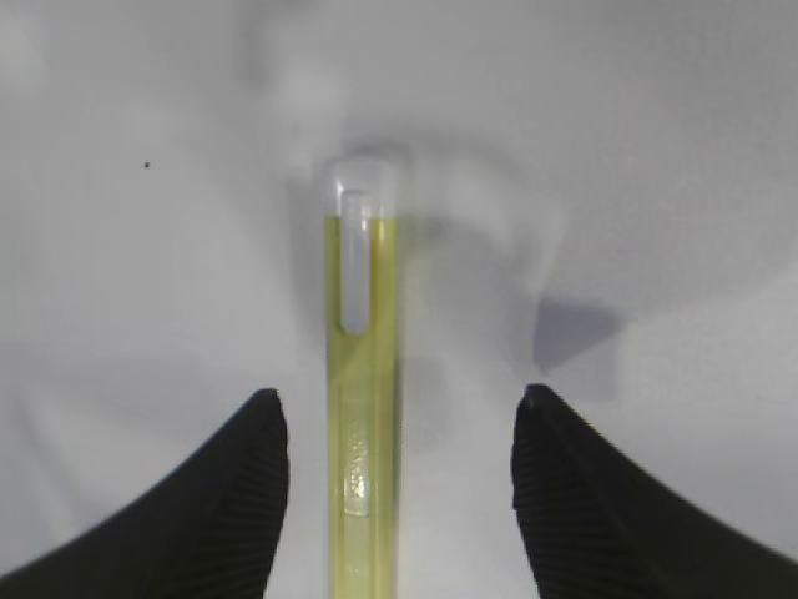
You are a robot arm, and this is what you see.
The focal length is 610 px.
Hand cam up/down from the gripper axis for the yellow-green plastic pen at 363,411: down
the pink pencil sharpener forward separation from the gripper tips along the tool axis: can't see any pink pencil sharpener
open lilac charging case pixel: open lilac charging case not found
